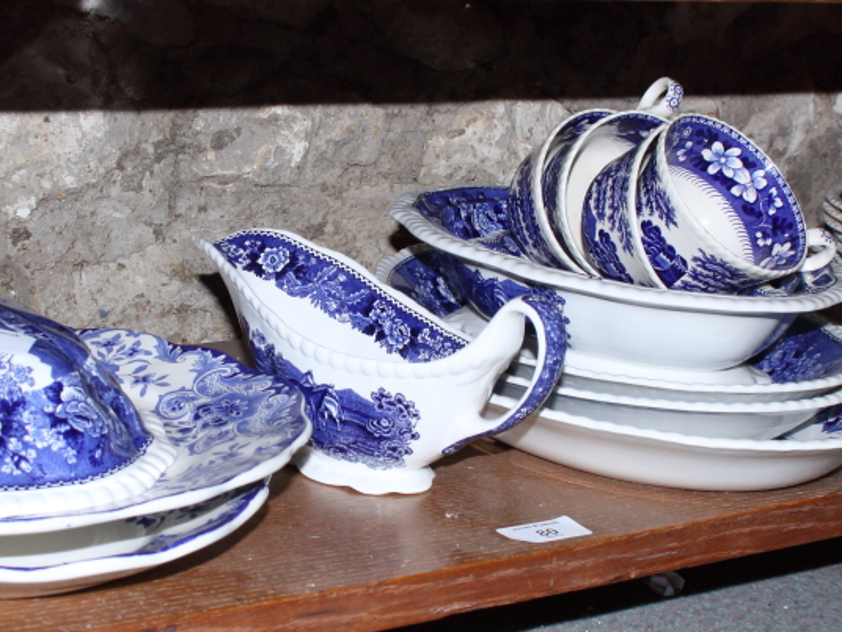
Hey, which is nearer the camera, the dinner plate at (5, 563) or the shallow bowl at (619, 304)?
dinner plate

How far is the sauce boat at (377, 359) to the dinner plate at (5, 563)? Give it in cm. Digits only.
20.3

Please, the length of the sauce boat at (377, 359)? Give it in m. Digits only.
0.178

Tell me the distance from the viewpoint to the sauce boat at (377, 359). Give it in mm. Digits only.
737

